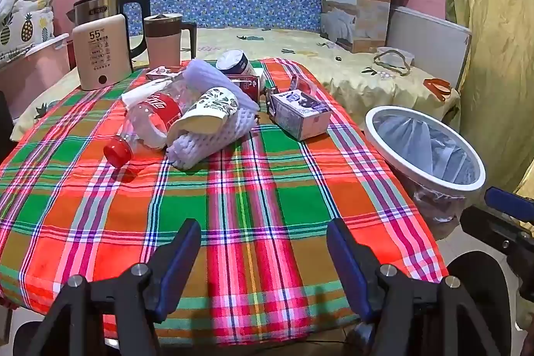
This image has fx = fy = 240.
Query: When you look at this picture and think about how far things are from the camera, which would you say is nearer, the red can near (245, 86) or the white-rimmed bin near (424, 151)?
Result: red can
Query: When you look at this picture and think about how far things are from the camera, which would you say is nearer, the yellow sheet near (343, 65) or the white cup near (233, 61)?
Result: white cup
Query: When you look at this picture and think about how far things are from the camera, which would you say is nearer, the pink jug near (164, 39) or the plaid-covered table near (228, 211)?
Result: plaid-covered table
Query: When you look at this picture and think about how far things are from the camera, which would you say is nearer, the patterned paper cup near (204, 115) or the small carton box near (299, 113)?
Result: patterned paper cup
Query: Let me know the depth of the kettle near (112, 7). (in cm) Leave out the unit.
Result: 36.6
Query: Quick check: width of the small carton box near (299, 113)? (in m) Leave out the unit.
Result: 0.086
